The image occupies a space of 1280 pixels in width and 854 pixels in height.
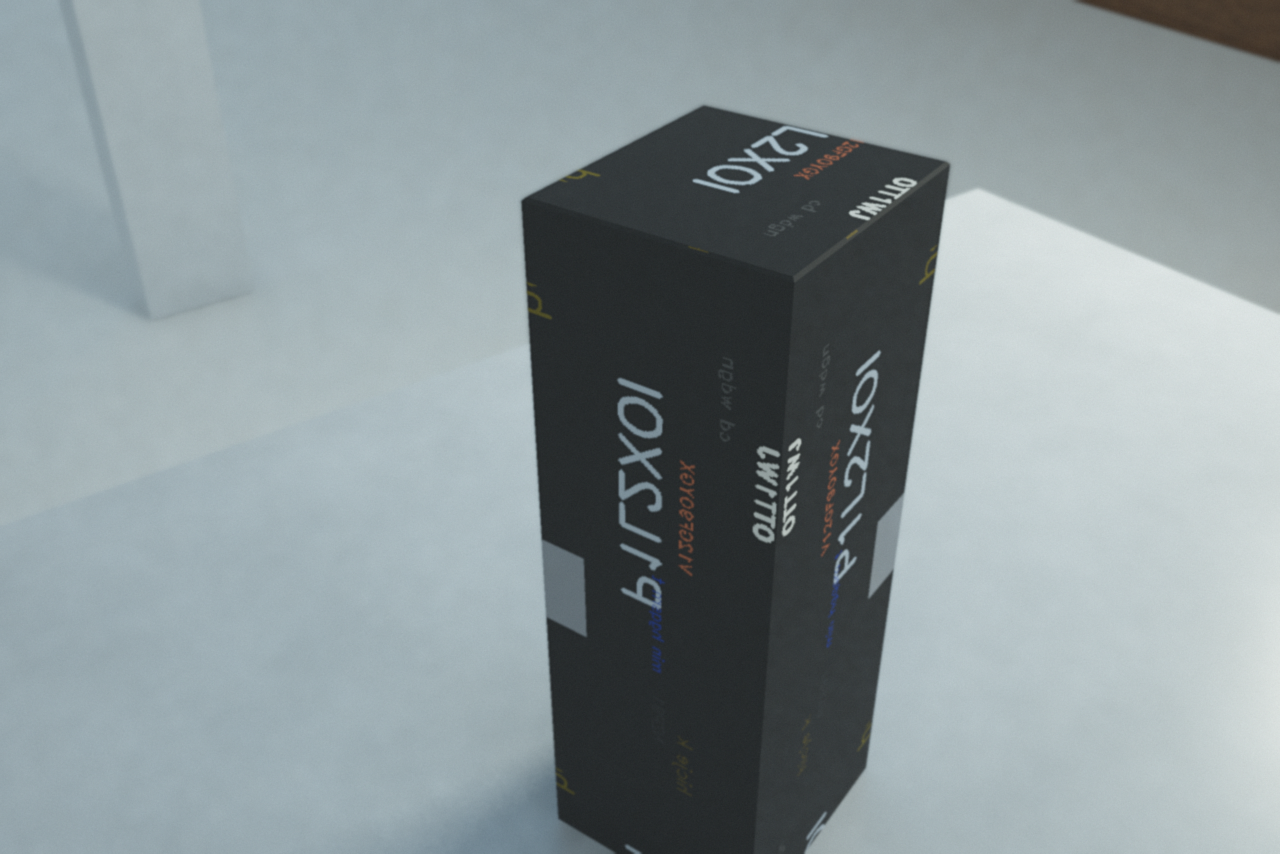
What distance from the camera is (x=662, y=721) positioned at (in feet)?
1.098

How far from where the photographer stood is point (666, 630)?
316 millimetres

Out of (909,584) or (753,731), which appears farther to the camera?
(909,584)

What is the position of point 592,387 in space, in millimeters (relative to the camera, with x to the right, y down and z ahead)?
(-11, -9, 291)

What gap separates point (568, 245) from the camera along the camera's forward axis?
27.4cm

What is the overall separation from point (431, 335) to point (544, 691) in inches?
66.14

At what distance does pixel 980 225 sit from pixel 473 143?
2.167 m

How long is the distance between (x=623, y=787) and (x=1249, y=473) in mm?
332

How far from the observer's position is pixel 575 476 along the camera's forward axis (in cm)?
30.9

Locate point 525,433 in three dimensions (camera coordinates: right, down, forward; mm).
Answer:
(-52, 3, 569)

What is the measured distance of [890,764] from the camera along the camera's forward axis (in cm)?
40.9

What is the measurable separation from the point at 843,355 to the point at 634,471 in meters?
0.056

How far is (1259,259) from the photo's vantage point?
90.15 inches

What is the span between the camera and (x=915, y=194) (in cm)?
28.1

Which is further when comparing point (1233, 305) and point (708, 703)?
point (1233, 305)

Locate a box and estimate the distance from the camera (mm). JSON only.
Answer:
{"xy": [723, 469], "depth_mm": 278}

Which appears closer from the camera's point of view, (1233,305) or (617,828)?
(617,828)

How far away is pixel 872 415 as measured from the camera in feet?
0.997
